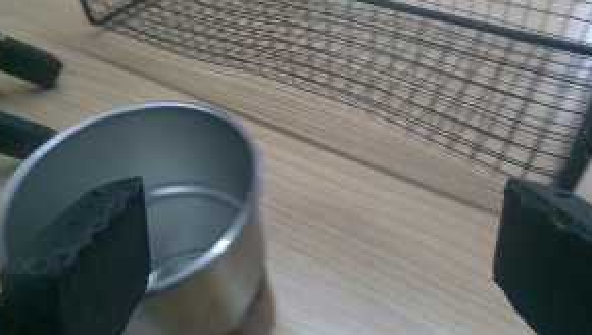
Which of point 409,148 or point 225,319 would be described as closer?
point 225,319

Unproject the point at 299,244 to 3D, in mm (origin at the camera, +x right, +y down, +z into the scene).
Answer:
(1, 36, 211)

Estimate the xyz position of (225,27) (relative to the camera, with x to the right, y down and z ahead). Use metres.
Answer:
(-0.058, -0.115, 0.365)

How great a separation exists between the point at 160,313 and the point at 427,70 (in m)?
0.245

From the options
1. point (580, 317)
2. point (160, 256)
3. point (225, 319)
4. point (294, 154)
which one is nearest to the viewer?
point (580, 317)

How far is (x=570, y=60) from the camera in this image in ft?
0.974

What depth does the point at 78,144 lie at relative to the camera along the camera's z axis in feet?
0.506

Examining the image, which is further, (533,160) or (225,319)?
(533,160)

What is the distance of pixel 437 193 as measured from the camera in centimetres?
22.7

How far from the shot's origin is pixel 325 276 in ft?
0.649

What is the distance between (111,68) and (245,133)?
237mm

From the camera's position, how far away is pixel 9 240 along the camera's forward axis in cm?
12.6

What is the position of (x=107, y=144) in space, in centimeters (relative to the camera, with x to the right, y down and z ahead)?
(-6.9, -0.9, 16.1)

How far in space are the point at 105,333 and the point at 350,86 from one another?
9.64 inches

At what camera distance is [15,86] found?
0.328 metres

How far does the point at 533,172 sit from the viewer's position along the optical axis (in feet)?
0.758

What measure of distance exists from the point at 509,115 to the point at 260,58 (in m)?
0.172

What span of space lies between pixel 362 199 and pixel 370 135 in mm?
49

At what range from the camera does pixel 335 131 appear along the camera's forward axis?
26.5 cm

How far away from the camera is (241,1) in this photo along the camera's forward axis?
0.398 meters

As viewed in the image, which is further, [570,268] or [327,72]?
[327,72]

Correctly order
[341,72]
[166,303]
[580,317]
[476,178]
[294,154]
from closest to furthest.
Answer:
[580,317] < [166,303] < [476,178] < [294,154] < [341,72]

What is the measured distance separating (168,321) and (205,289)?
0.048ft
